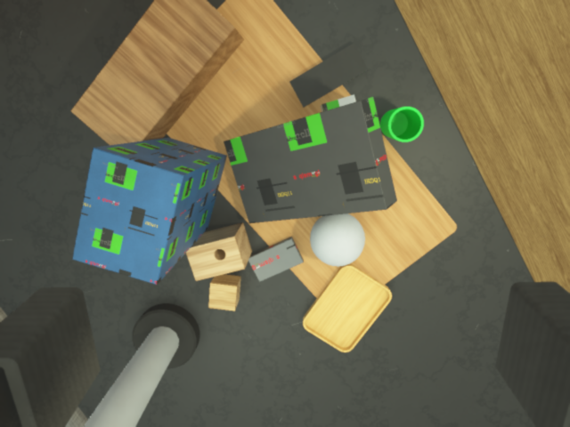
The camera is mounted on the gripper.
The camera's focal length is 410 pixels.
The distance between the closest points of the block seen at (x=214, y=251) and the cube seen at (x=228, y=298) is 1.8 centimeters.
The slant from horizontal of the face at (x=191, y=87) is 89 deg.
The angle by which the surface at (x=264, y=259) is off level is 0 deg.
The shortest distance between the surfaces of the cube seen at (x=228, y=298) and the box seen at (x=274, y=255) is 2.3 centimeters.
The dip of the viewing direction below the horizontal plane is 77 deg.
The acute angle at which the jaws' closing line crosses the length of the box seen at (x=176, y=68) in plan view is 46 deg.
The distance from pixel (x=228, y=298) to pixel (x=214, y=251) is 8.2 centimeters.
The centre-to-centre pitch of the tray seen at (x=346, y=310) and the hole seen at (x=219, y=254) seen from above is 18.2 centimeters.
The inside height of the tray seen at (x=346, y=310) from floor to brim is 0.8 centimeters.
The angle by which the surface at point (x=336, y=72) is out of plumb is 90 deg.
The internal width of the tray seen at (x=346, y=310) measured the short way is 7.4 centimeters.
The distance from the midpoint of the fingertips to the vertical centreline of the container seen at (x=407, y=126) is 11.9 centimeters.
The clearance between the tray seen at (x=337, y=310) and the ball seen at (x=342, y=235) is 1.8 centimeters.
